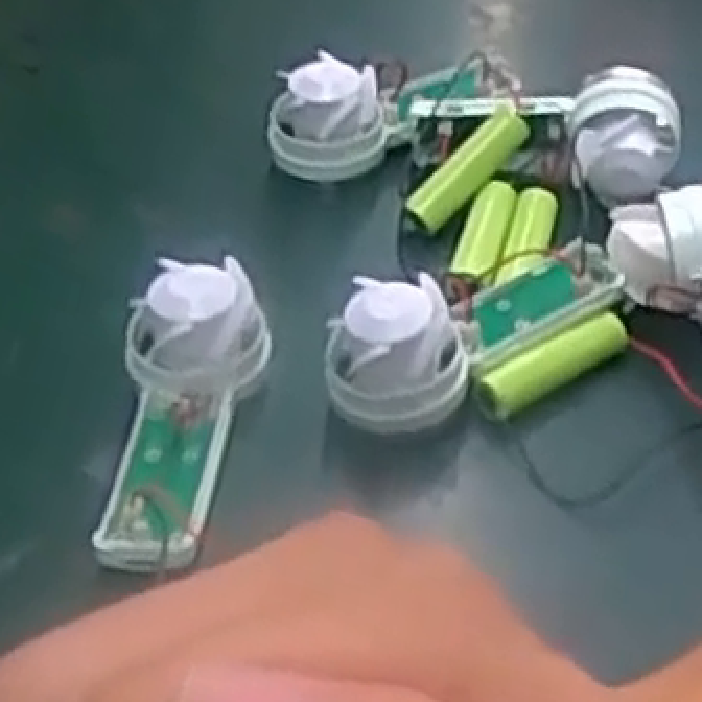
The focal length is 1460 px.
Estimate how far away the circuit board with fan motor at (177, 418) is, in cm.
39.2
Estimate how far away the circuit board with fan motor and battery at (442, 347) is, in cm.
42.3
